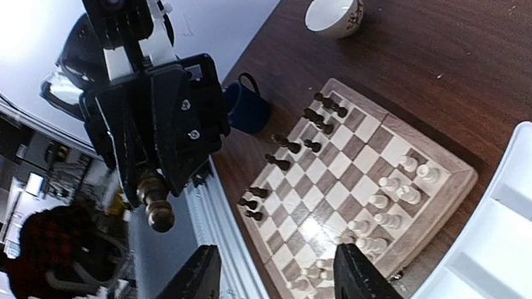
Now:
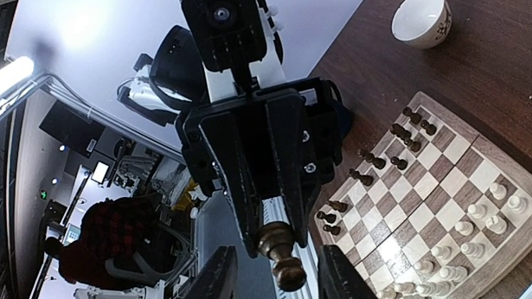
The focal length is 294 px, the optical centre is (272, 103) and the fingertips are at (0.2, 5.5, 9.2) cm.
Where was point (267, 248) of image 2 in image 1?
[143, 195]
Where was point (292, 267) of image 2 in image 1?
[161, 208]
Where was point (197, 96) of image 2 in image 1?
[100, 77]
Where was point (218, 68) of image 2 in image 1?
[111, 46]
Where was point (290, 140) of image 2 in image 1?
[167, 105]
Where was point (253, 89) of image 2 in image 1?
[146, 67]
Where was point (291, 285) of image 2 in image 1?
[162, 223]
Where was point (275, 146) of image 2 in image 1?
[155, 110]
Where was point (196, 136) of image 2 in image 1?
[95, 109]
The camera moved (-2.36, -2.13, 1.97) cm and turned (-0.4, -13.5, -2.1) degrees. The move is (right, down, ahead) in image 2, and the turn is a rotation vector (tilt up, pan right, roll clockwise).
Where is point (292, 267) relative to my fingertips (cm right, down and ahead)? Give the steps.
Same point in image 1: (161, 208)
Lens distortion: too large to triangulate
Estimated depth ≈ 9.3 cm
Right of the camera ≈ 0.7 cm
Down from the camera ≈ 5.8 cm
Offset = (right, down, depth) − fingertips = (0.7, 5.8, 9.3) − (0.2, 5.5, 9.2) = (0.5, 0.3, 0.1) cm
Between the fingers? yes
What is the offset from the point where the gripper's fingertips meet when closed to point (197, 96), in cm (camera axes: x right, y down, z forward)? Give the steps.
Same point in image 1: (100, 77)
Lens distortion: too large to triangulate
Estimated depth ≈ 24.2 cm
Right of the camera = (x − centre x) × depth ÷ focal length = (197 − 272) × 24.2 ÷ 294 = -6.2 cm
Down from the camera = (y − centre y) × depth ÷ focal length = (96 − 103) × 24.2 ÷ 294 = -0.6 cm
Offset = (right, down, depth) − fingertips = (-6.2, -0.6, 24.2) − (0.2, 5.5, 9.2) = (-6.4, -6.1, 15.0) cm
Between the fingers? no
